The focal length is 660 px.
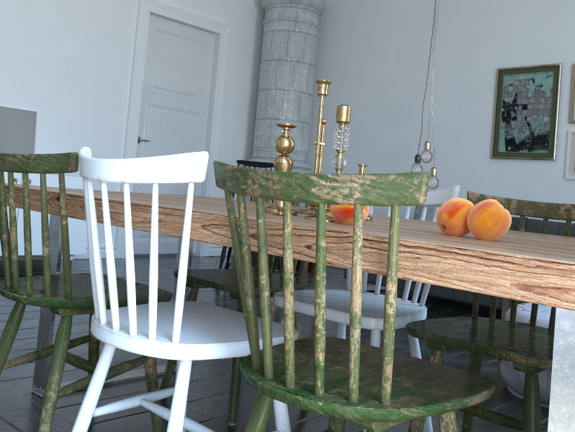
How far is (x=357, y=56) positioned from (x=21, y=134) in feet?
11.6

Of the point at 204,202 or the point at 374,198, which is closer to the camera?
the point at 374,198

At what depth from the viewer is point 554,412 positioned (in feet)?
3.82

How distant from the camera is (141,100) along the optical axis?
6.20m

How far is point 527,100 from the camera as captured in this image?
572cm

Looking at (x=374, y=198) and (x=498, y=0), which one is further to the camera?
(x=498, y=0)

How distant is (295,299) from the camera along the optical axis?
6.80 feet

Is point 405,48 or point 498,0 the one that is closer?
point 498,0

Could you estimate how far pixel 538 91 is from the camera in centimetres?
567

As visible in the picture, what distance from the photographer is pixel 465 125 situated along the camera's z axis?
6.10 m

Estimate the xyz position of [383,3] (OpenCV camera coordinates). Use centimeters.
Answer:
(100, -221, 671)

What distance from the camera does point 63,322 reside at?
1.76 meters

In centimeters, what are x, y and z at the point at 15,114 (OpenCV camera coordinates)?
(-222, -82, 521)

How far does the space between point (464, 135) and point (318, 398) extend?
5.34m

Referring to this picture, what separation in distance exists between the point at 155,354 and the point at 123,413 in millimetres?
922

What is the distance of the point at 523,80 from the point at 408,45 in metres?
1.25

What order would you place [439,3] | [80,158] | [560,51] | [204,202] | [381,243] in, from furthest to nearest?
[439,3], [560,51], [204,202], [80,158], [381,243]

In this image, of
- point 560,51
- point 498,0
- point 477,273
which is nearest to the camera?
point 477,273

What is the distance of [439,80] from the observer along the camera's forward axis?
6284mm

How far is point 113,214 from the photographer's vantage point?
1.60 m

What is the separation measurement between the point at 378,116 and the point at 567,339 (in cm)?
573

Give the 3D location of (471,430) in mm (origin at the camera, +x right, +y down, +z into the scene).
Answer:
(557, 648, 2077)

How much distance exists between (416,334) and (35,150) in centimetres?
444
